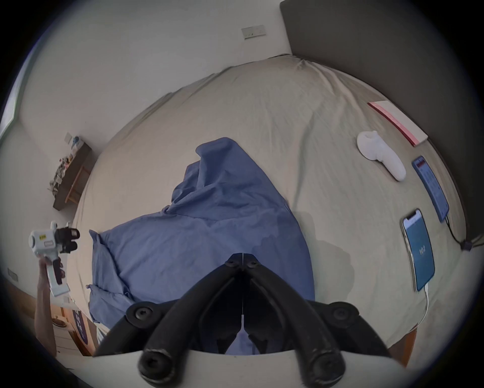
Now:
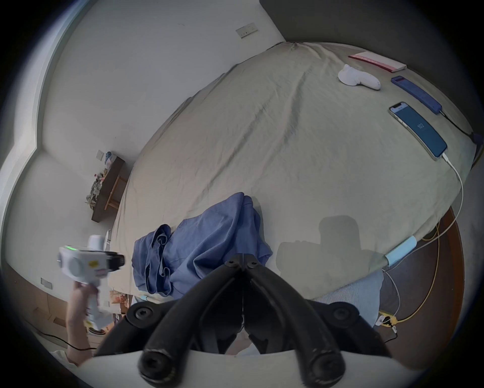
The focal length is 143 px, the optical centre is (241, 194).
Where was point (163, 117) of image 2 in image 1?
[137, 108]
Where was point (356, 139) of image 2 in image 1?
[352, 268]
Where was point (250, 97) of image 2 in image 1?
[234, 130]
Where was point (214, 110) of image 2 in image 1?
[187, 129]
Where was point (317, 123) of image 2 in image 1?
[315, 227]
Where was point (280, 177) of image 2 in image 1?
hidden
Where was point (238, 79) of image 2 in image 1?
[226, 90]
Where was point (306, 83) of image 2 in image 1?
[313, 136]
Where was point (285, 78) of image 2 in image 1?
[286, 113]
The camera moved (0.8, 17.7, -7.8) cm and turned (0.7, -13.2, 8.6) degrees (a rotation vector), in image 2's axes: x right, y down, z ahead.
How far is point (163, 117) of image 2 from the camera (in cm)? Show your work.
In image 1: (137, 108)
Lens distortion: too large to triangulate
Depth by eye ≈ 122.9 cm
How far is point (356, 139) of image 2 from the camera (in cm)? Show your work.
In image 1: (352, 268)
Lens distortion: too large to triangulate
Depth by eye ≈ 18.4 cm
